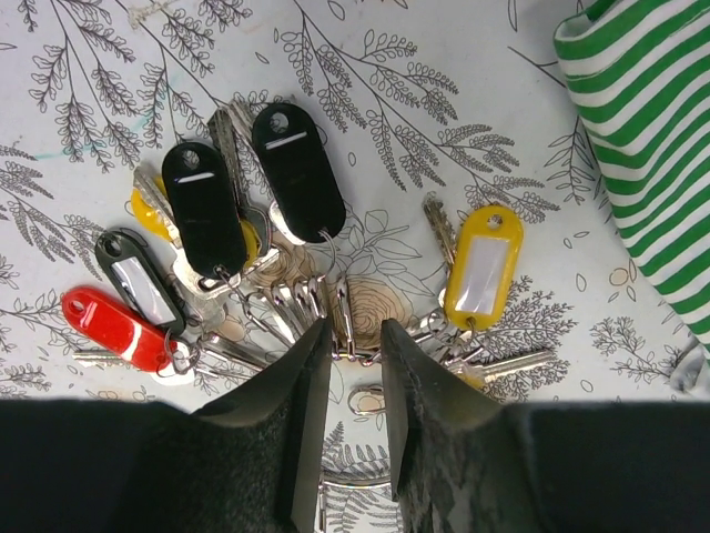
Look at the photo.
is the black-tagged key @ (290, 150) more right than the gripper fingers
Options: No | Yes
No

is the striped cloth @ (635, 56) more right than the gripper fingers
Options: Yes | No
Yes

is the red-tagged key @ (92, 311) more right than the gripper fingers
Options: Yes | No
No

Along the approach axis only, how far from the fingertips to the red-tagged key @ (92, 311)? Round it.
0.02 meters

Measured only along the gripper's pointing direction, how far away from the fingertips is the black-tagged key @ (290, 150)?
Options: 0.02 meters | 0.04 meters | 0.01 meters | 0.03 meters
0.04 meters

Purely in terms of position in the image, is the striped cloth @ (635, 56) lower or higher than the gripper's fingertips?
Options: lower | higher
higher

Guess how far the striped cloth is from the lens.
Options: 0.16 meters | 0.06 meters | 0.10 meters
0.10 meters

